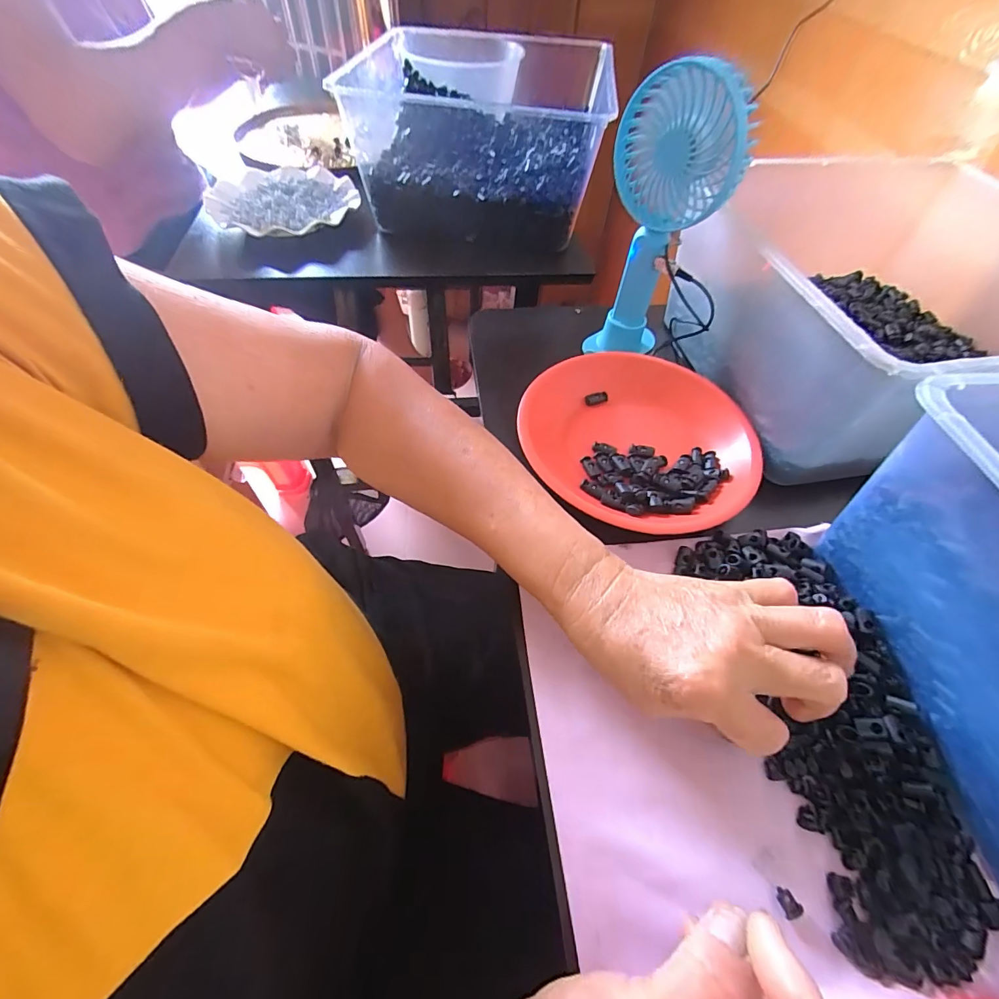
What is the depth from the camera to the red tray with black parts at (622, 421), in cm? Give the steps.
Edge pixels: (519, 444), (760, 444)
Actual size parallel to the image plane ≈ 20.7 cm
Size in pixels = 760 − 519 = 241 px
Focal length ≈ 450 px
Depth = focal length × actual size / size in pixels = 450 × 20.7 / 241 = 38.7 cm
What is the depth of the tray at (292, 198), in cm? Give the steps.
Edge pixels: (203, 205), (361, 200)
Actual size parallel to the image plane ≈ 20.9 cm
Size in pixels = √((361 − 203)² + (205 − 200)²) = 158 px
Depth = focal length × actual size / size in pixels = 450 × 20.9 / 158 = 59.5 cm
